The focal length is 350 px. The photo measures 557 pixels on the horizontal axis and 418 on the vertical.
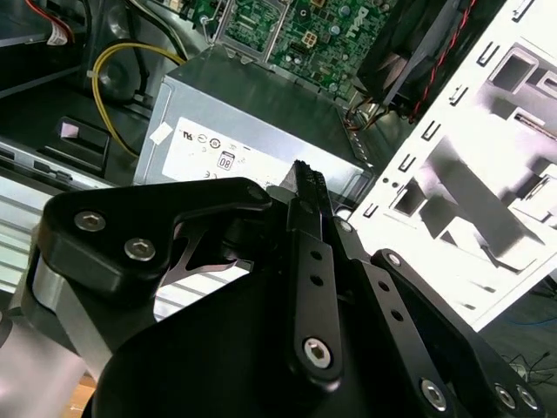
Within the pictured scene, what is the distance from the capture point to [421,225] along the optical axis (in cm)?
43.1

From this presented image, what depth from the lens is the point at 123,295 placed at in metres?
0.071

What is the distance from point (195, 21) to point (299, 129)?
165 mm

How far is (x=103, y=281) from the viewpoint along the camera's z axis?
2.75 inches

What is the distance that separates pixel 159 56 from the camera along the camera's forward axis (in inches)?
12.99

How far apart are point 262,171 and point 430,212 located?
0.268 m

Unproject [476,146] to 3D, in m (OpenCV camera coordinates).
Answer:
(0.214, -0.065, 0.367)

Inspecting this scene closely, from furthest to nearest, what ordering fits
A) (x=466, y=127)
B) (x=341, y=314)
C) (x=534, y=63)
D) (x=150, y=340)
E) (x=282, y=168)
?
(x=466, y=127), (x=534, y=63), (x=282, y=168), (x=341, y=314), (x=150, y=340)

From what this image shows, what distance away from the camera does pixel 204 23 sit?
11.59 inches

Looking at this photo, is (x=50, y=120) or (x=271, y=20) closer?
(x=50, y=120)

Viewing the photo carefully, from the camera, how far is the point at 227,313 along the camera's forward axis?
0.243 ft

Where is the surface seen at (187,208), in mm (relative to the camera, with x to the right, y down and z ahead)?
(-25, 0, 94)

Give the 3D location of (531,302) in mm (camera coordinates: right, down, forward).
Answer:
(1226, 462, 1647)

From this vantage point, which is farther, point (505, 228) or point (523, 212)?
point (523, 212)

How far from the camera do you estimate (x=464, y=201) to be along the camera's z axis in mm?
343

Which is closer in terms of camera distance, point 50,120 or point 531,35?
point 50,120

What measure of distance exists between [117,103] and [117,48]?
0.091 metres

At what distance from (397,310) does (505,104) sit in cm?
34.3

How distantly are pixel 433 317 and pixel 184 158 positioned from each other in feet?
0.566

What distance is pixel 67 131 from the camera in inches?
8.51

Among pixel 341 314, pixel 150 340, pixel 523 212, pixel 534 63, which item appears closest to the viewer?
pixel 150 340

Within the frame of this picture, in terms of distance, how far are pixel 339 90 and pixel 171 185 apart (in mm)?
270

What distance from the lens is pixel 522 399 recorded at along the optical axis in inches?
2.98
